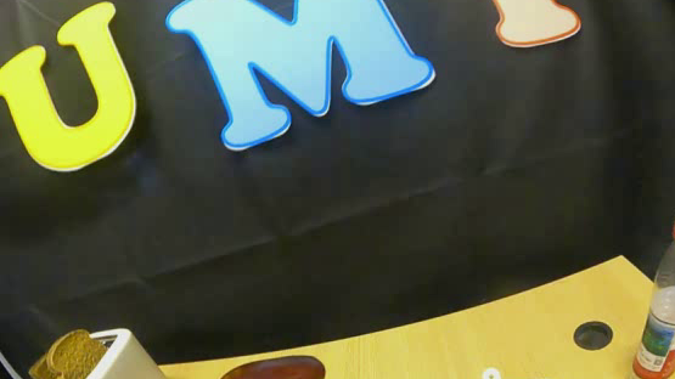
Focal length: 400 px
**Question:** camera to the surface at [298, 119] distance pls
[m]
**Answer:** 0.611m

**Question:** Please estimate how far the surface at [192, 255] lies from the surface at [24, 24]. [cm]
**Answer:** 64.2cm

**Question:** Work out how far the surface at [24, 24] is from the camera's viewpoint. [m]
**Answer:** 0.534m

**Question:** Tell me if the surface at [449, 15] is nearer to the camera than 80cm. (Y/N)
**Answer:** Y

